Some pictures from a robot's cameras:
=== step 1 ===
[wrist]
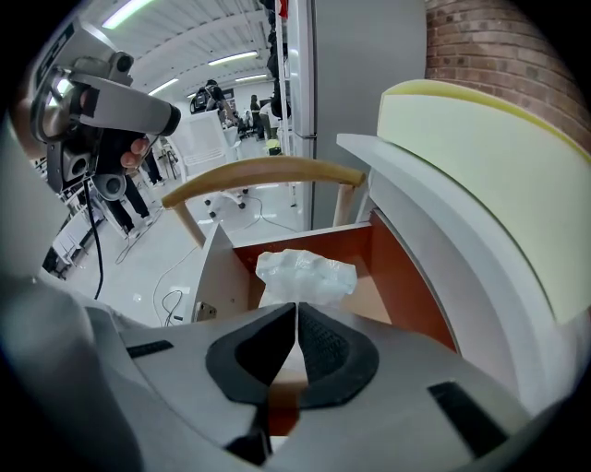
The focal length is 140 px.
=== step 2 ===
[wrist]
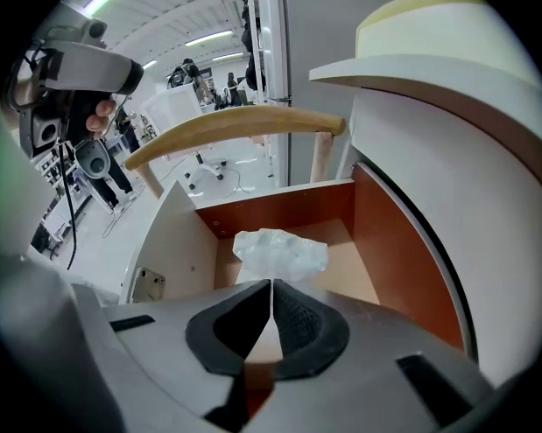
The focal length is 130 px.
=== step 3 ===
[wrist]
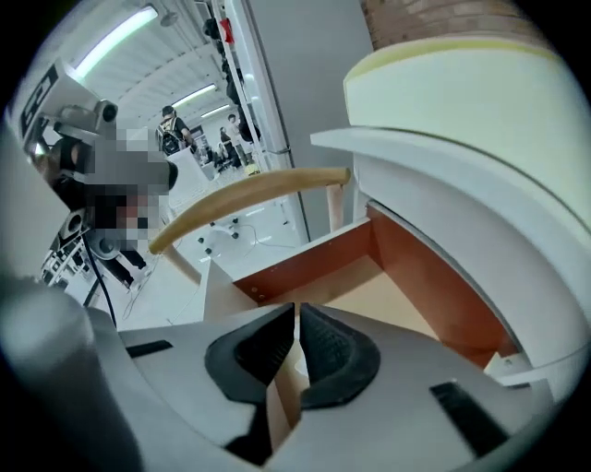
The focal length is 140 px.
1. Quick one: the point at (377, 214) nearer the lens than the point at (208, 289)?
nope
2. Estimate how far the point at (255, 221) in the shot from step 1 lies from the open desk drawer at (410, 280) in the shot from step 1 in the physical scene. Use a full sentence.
Measured point to point, the open desk drawer at (410, 280) in the shot from step 1 and the point at (255, 221) in the shot from step 1 are 47.9 in apart.
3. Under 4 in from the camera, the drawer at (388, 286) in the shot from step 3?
nope
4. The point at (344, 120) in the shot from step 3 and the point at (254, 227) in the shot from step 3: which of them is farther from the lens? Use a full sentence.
Of the pair the point at (344, 120) in the shot from step 3 and the point at (254, 227) in the shot from step 3, the one farther out is the point at (254, 227) in the shot from step 3.
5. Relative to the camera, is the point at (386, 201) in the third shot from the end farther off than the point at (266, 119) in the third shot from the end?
nope
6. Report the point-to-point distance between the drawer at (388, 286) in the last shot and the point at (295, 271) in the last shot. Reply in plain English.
Straight-line distance, the drawer at (388, 286) in the last shot to the point at (295, 271) in the last shot: 7.3 in.
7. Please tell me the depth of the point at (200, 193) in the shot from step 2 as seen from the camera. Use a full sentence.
Along the camera's viewing axis, the point at (200, 193) in the shot from step 2 is 47.2 in out.
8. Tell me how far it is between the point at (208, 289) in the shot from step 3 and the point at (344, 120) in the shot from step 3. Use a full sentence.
In the real scene, the point at (208, 289) in the shot from step 3 and the point at (344, 120) in the shot from step 3 are separated by 28.6 in, point to point.
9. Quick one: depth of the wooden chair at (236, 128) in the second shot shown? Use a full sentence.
Relative to the camera, the wooden chair at (236, 128) in the second shot shown sits at a depth of 8.0 in.
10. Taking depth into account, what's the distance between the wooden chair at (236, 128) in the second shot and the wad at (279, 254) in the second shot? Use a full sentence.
The straight-line distance between the wooden chair at (236, 128) in the second shot and the wad at (279, 254) in the second shot is 8.6 in.
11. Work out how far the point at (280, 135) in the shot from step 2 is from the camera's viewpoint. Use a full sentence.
The picture puts the point at (280, 135) in the shot from step 2 at a depth of 20.3 in.
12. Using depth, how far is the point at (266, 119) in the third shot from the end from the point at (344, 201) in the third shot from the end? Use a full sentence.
Between the point at (266, 119) in the third shot from the end and the point at (344, 201) in the third shot from the end, the distance is 129.9 in.
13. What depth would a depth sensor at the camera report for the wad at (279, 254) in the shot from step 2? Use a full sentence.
The wad at (279, 254) in the shot from step 2 lies at roughly 5.0 in from the camera.
